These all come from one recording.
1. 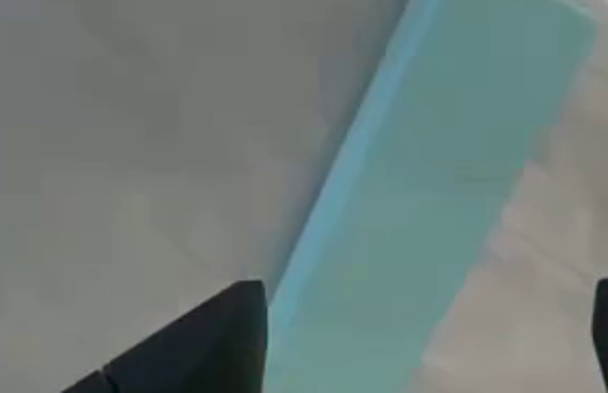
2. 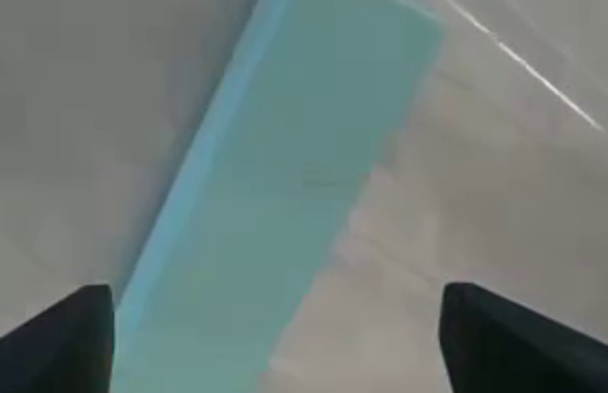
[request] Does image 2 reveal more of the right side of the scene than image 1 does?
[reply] Yes.
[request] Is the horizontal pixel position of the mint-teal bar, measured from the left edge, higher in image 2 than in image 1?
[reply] No.
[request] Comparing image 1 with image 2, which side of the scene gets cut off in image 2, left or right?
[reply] Left.
